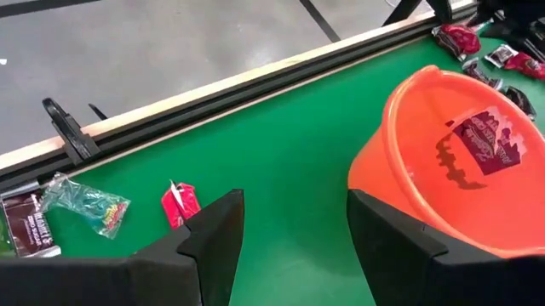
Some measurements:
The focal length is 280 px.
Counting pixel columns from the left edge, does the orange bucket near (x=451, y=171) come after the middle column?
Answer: Yes
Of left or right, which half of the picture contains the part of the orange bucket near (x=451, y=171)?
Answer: Right
